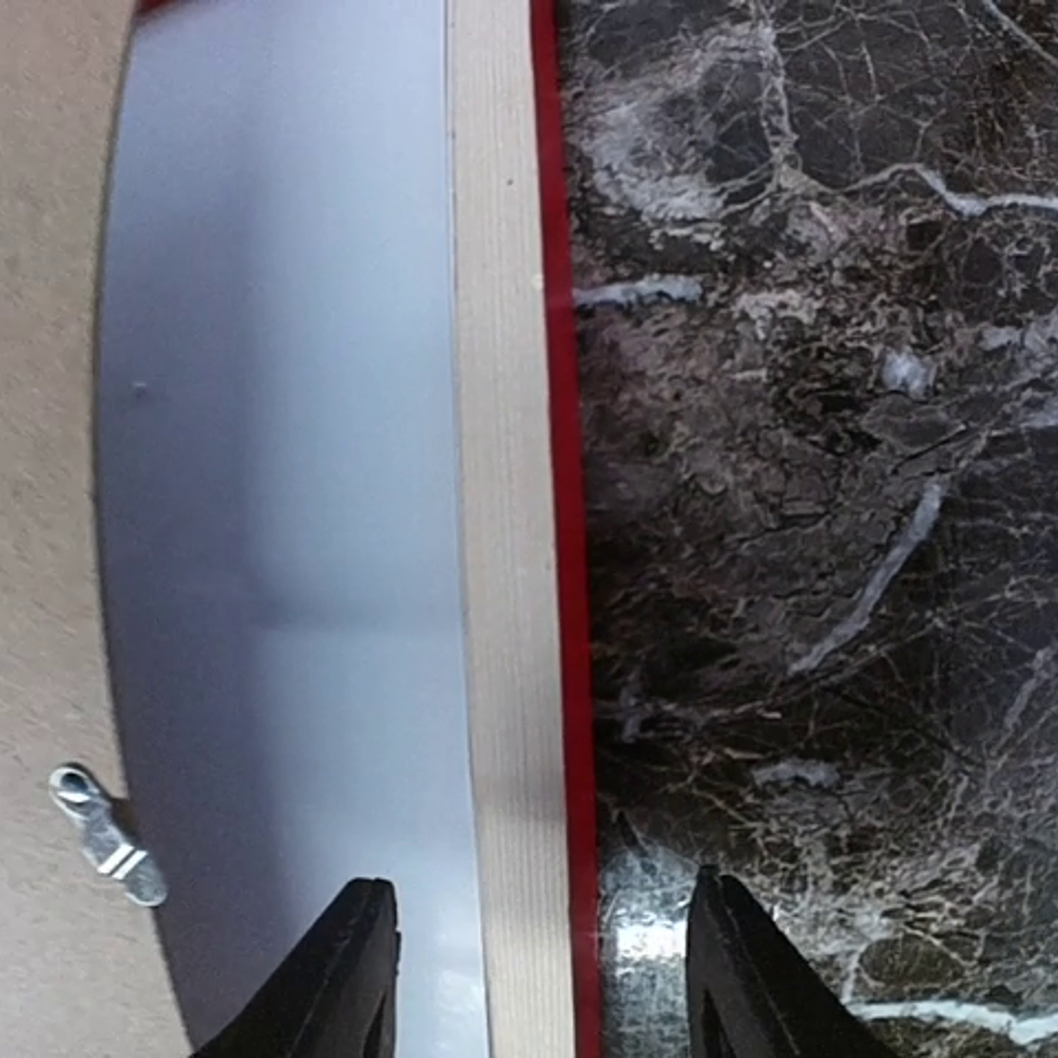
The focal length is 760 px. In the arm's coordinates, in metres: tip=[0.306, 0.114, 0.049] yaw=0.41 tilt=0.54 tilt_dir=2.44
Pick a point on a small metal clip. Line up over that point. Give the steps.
Small metal clip: pixel (82, 799)
Spot straight below the gripper: (587, 839)
Error right in the picture ≈ -0.063 m
Error up in the picture ≈ 0.013 m
Picture right, in the arm's axes = (cos(yaw), sin(yaw)) = (cos(0.41), sin(0.41)) = (0.917, 0.399)
Picture up, in the arm's axes = (-sin(yaw), cos(yaw)) = (-0.399, 0.917)
Move = error right × picture right + error up × picture up = -0.063 × (0.917, 0.399) + 0.013 × (-0.399, 0.917) = (-0.063, -0.013) m
Goal = tip + move = (0.306, 0.114) + (-0.063, -0.013) = (0.243, 0.101) m
Distance to move = √((-0.063)² + (-0.013)²) = 0.064 m
Lined up before the move (within 0.02 m)? 0.064 ≥ 0.02, so no
